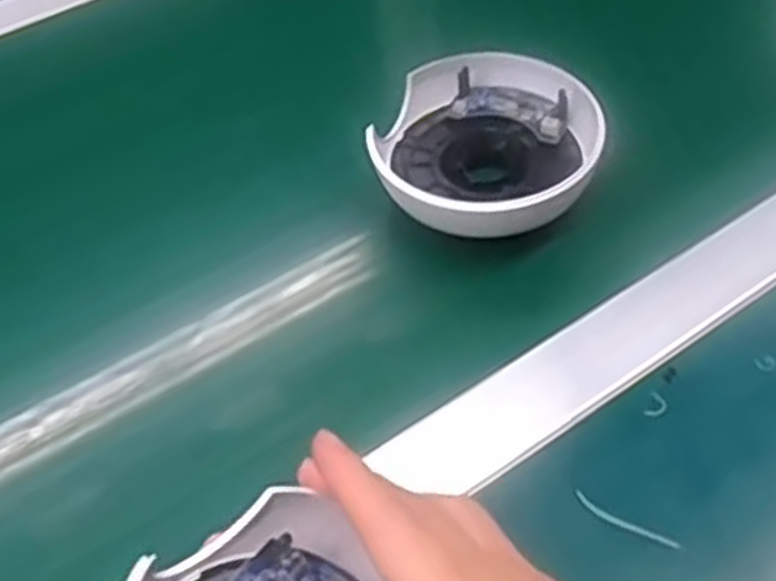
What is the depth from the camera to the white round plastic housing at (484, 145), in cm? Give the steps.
Edges: (364, 142), (606, 142)
True size across the line of sight ≈ 12.9 cm
Size in pixels = 606 - 364 = 242 px
Focal length ≈ 950 px
Distance from the camera = focal length · true size / size in pixels = 950 · 12.9 / 242 = 50.6 cm
